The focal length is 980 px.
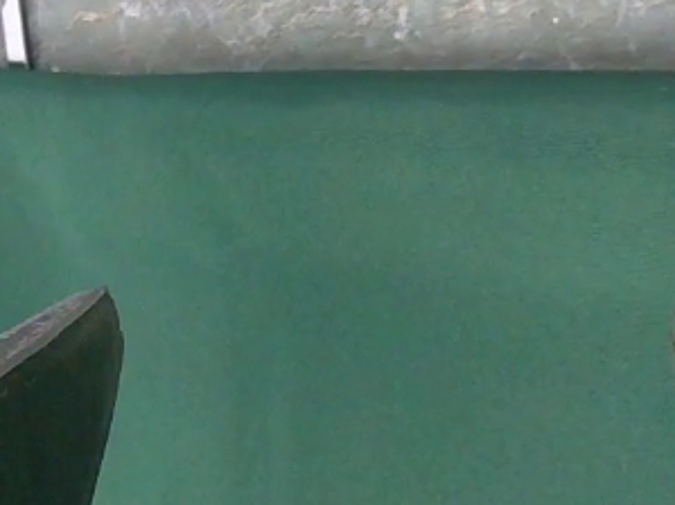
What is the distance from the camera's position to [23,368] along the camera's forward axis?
0.12 m

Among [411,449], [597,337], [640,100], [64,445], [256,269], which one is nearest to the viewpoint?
[64,445]

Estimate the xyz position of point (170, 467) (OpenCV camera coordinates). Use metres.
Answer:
(-0.070, 0.091, 0.425)

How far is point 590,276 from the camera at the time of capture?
0.853ft

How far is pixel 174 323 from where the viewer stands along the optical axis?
40.5 cm

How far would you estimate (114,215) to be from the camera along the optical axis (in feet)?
1.35

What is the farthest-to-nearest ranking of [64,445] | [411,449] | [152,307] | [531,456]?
[152,307] → [411,449] → [531,456] → [64,445]

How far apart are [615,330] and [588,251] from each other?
2.2 cm

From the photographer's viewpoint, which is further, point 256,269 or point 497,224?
point 256,269

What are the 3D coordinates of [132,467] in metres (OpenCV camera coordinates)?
(-0.091, 0.096, 0.448)

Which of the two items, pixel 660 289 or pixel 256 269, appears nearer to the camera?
pixel 660 289

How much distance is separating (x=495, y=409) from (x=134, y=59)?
0.706 feet

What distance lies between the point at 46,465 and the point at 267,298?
23.6 centimetres

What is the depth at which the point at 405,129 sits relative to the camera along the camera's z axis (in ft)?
0.97

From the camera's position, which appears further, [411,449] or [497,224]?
[411,449]

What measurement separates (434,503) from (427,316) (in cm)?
6.2

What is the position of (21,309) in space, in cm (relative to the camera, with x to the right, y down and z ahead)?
(-15.6, 2.8, 49.8)

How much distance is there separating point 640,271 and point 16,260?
1.109ft

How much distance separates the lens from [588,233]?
258 millimetres

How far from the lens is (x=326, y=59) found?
12.91 inches

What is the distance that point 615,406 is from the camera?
262mm

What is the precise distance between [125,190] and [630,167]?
0.22 meters

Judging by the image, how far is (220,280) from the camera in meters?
0.37
